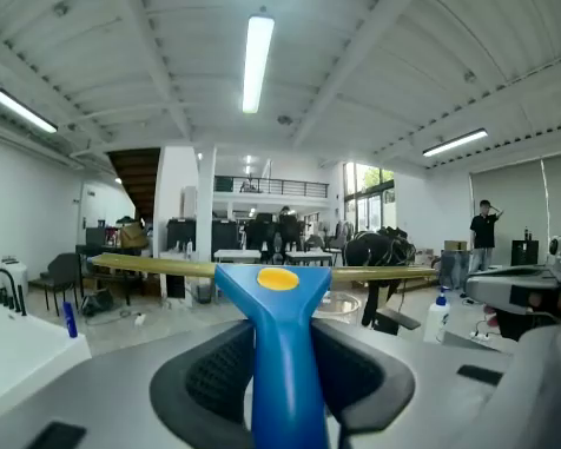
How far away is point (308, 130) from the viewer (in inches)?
109.88

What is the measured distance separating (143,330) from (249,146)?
3.356m

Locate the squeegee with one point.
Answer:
[284,358]

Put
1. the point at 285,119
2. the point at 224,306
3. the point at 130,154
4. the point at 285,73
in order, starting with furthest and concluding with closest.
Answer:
the point at 130,154 > the point at 224,306 > the point at 285,119 > the point at 285,73

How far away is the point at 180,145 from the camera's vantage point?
2.984 metres

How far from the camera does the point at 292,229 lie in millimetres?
3461

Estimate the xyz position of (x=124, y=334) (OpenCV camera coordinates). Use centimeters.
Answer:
(-178.4, 123.6, 143.5)

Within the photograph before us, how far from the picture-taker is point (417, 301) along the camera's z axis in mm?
2775

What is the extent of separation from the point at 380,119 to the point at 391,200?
14.980 feet

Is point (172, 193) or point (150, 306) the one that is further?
point (172, 193)

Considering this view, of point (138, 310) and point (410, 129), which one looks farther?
point (410, 129)

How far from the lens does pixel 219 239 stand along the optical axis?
10.685 ft

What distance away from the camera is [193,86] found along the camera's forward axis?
1918 millimetres

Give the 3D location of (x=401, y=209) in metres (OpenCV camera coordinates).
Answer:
(4.117, -0.551, 5.438)

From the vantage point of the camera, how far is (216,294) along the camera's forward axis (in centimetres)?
276.7

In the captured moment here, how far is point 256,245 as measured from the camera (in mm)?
3337

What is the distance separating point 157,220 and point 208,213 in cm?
103.9

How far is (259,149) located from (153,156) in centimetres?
230.6
